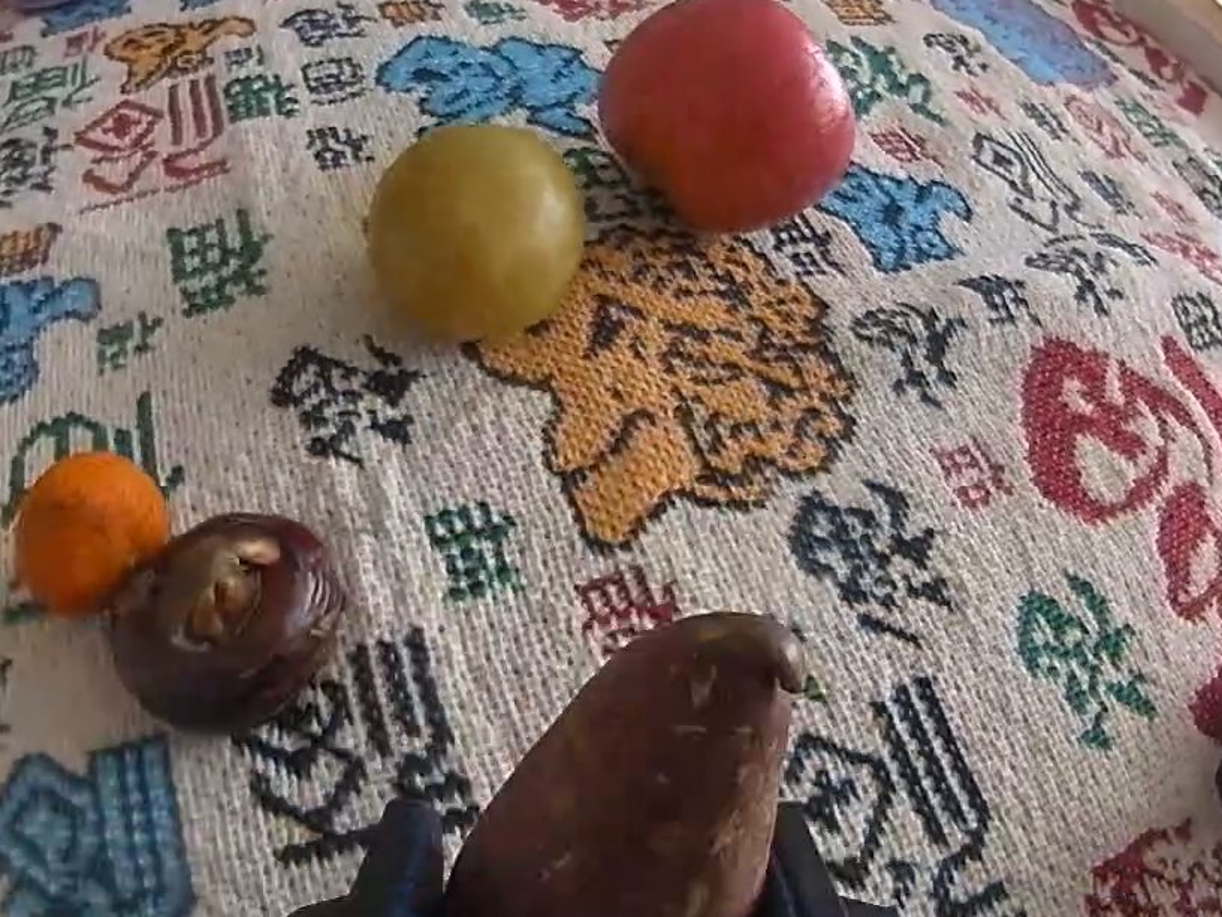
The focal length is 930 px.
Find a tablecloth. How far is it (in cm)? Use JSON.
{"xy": [899, 500], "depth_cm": 20.3}
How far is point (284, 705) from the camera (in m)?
0.167
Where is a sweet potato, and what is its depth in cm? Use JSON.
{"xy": [622, 851], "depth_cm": 9.7}
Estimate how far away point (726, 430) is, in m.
0.206
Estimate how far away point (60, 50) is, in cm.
27.5
